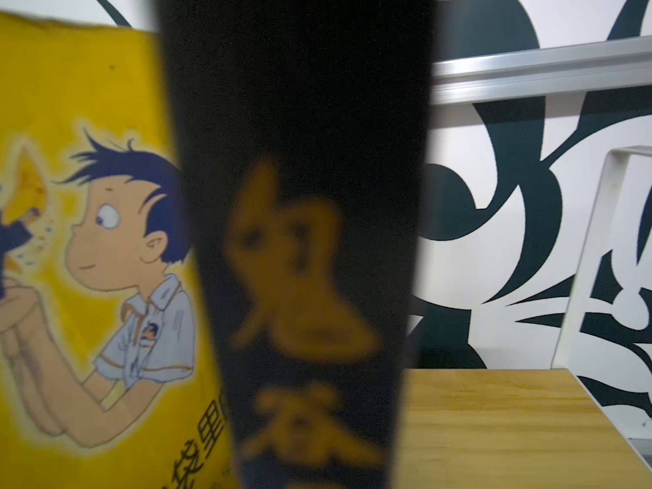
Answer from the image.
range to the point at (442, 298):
34.4 cm
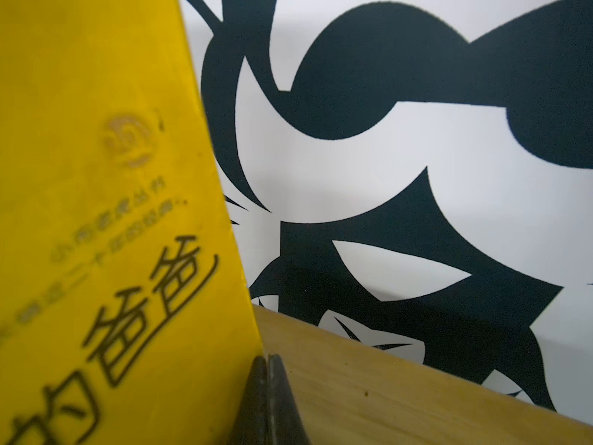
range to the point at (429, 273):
24.4 cm
